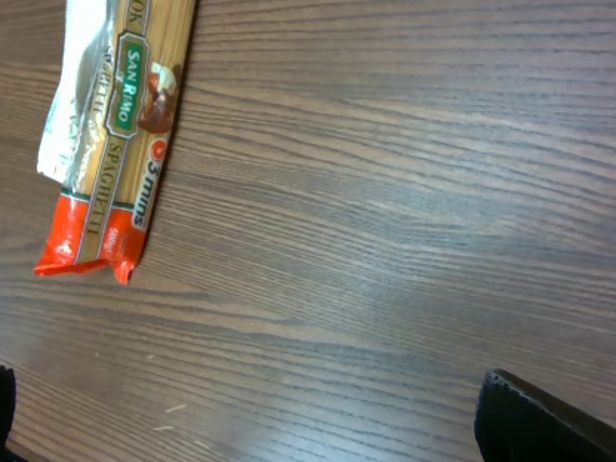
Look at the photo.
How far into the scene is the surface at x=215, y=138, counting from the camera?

375 millimeters

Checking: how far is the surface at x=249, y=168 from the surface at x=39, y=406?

300 millimeters

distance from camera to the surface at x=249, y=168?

368 millimeters

